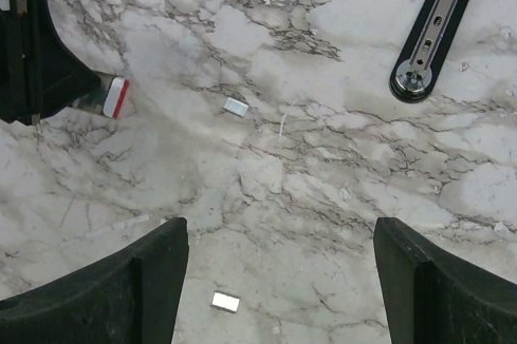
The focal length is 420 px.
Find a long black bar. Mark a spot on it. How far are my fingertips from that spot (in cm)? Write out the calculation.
Where the fingertips would meet: at (280, 225), depth ≈ 14.9 cm
Long black bar: at (444, 8), depth ≈ 32.8 cm
Forward = object depth − fingertip depth = 32.8 − 14.9 = 17.9 cm
Right of the fingertips ≈ 12.1 cm
Down from the fingertips ≈ -14.9 cm
Straight-line distance = √(forward² + right² + down²) = √(17.9² + 12.1² + (-14.9)²) = 26.2 cm
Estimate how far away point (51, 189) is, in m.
0.387
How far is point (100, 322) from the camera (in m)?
0.081
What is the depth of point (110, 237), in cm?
37.0
